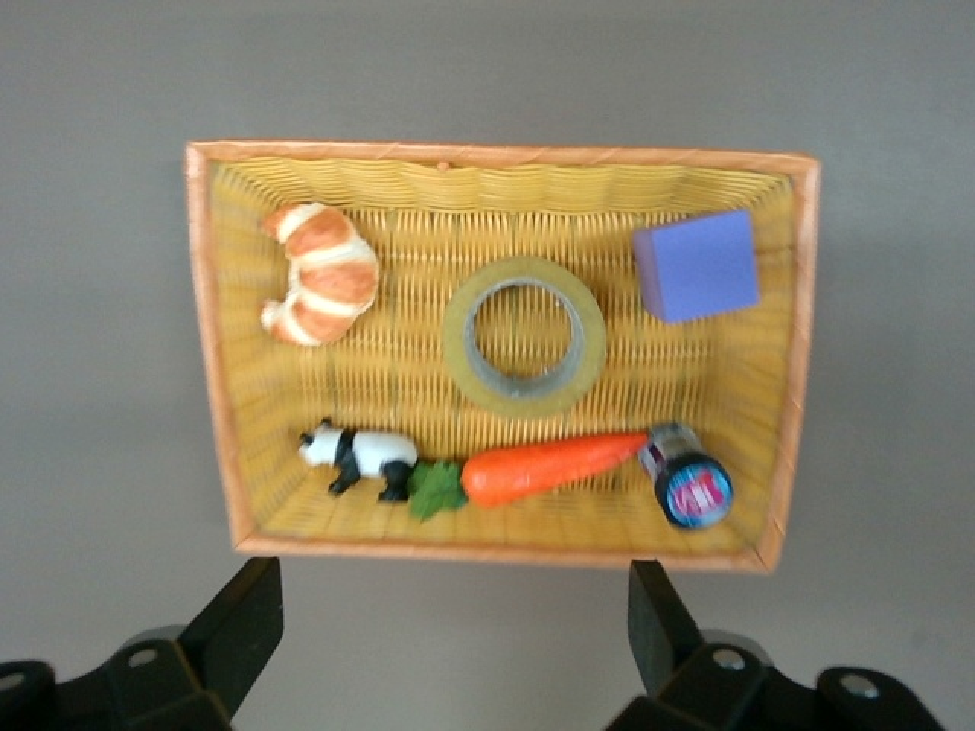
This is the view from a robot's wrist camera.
<question>Is the gripper lined up with the tape at <546, 395> to within 4.2 cm?
A. Yes
B. No</question>
<answer>B.</answer>
<question>How far to go forward till I'm level with the croissant at <332, 274>?
A. 8.0 cm
B. 23.7 cm
C. 13.8 cm
D. 4.6 cm</question>
<answer>B.</answer>
<question>How much reach is still needed along the approach axis to get level with the yellow woven tray at <442, 209>?
A. 27.7 cm
B. 95.1 cm
C. 51.3 cm
D. 15.0 cm</question>
<answer>A.</answer>
